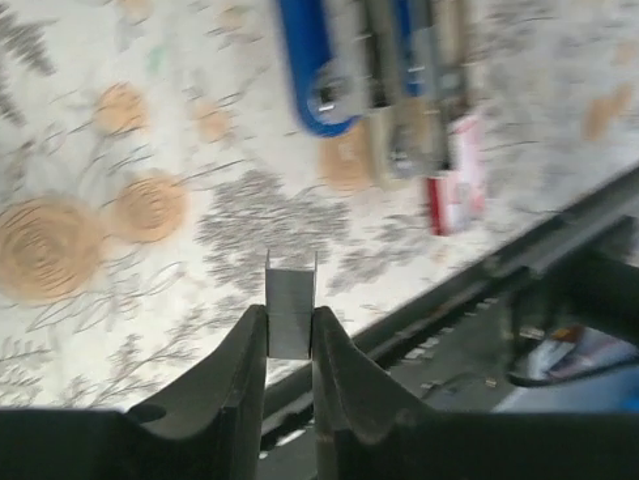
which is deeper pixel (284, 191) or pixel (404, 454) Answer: pixel (284, 191)
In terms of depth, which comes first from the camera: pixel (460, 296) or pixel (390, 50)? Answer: pixel (390, 50)
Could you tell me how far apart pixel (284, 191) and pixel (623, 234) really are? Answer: about 39.8 centimetres
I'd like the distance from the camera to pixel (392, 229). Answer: about 29.5 centimetres
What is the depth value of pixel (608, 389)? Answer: about 62.0 centimetres
